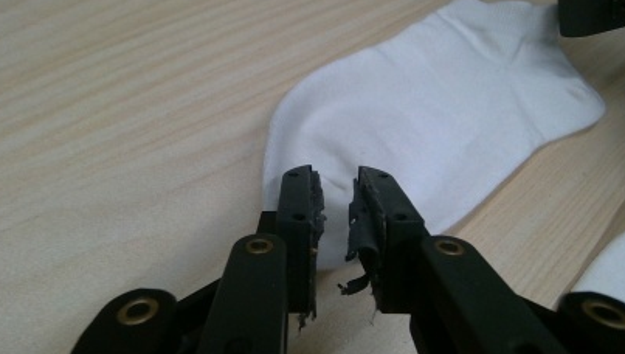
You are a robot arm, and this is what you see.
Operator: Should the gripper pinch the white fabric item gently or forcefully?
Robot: Gently
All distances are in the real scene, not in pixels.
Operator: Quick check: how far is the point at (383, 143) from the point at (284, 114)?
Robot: About 4.0 centimeters
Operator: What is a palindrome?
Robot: A palindrome is a word or phrase that reads the same forwards and backwards.
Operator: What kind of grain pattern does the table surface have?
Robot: Wood
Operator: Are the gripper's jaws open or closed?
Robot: Open
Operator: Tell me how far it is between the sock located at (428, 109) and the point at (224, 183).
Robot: About 9.3 centimeters
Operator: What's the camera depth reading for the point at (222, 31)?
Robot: About 14.8 centimeters
